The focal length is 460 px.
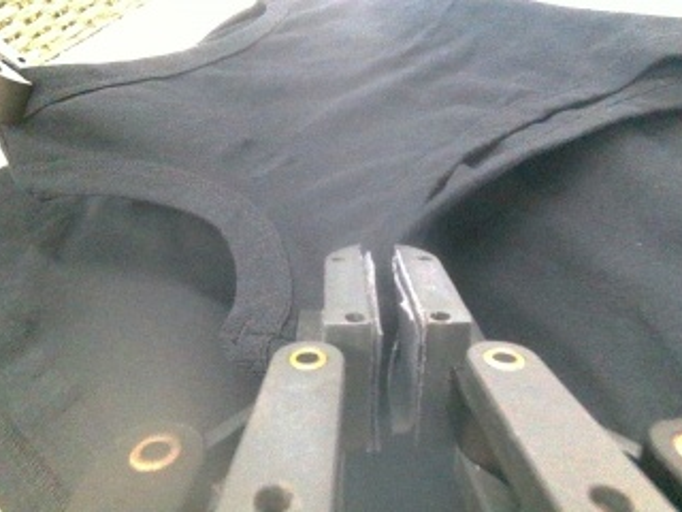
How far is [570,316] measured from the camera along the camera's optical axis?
6.41 inches

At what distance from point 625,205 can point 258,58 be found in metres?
0.193

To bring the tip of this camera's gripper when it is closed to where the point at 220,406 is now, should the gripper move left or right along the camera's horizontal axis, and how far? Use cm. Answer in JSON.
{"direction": "left", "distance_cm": 5.0}

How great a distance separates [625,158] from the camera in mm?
190

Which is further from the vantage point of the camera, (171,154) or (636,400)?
(171,154)

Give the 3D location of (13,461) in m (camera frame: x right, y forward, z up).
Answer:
(-0.118, 0.164, -0.074)

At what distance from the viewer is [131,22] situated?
41.0 centimetres

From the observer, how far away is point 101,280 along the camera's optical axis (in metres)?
0.206

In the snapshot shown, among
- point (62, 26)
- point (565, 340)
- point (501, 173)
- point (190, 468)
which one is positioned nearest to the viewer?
point (190, 468)

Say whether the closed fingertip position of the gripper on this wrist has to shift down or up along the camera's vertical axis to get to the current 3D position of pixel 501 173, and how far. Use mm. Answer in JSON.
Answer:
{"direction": "up", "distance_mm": 40}

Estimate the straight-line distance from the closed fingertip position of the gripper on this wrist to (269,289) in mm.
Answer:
67

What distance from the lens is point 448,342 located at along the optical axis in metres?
0.078

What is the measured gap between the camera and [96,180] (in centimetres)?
19.1

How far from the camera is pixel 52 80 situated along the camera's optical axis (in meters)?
0.194

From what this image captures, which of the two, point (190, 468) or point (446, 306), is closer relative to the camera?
point (190, 468)

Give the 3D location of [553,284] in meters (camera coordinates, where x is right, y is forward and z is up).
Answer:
(0.078, 0.171, -0.011)

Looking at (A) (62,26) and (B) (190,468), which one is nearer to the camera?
(B) (190,468)

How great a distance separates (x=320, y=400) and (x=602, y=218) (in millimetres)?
160

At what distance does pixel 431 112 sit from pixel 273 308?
4.73 inches

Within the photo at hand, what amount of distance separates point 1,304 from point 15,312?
0.010 metres

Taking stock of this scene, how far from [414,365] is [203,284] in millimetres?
133

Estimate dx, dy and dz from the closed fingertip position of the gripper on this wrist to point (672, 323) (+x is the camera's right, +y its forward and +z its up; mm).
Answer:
(94, 30, -14)

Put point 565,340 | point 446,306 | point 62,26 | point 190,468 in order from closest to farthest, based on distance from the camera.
1. point 190,468
2. point 446,306
3. point 565,340
4. point 62,26

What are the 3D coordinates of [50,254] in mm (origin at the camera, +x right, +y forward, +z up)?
(-140, 220, 0)

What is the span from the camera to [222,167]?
203 mm

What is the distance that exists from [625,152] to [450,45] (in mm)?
106

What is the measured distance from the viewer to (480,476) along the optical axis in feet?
0.224
